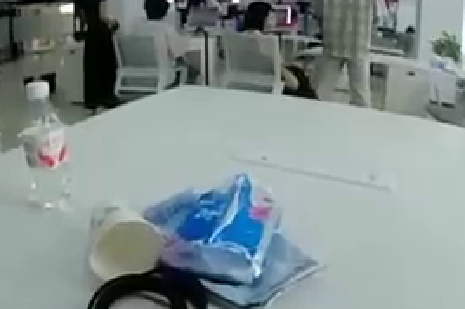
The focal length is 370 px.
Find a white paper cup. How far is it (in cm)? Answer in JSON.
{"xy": [127, 243], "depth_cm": 35.4}
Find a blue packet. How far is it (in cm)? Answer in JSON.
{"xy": [219, 231], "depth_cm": 35.3}
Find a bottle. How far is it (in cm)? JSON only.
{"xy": [42, 136], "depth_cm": 44.5}
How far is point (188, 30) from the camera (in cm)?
357.3
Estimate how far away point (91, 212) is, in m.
0.488
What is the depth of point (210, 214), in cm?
39.4
